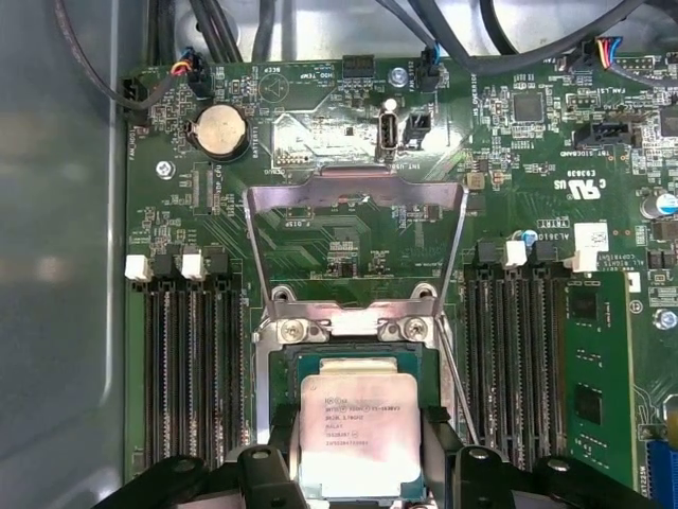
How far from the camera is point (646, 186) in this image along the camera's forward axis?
0.165m

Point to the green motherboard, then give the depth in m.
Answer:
[339, 249], 0.166 m

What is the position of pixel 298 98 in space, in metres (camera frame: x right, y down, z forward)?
(-0.016, -0.065, 0.170)

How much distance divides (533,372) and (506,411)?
0.018 metres

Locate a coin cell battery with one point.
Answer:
(224, 129)

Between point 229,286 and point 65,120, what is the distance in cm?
7.8

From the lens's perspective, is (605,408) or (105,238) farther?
(105,238)

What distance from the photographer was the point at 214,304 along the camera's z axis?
0.163 metres

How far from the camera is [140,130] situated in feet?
0.559

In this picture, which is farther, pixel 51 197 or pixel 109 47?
pixel 109 47

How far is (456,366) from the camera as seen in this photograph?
0.526 ft

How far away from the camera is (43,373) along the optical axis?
125 mm

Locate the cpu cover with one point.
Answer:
(355, 193)

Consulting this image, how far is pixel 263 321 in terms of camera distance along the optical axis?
6.39 inches

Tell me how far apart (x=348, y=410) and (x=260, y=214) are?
82mm

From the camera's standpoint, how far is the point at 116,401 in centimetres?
16.0

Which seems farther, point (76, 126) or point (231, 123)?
point (231, 123)

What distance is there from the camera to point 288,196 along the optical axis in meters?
0.116

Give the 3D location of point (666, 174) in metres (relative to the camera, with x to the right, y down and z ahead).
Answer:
(0.131, -0.034, 0.165)

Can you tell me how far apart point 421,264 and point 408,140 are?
0.049m
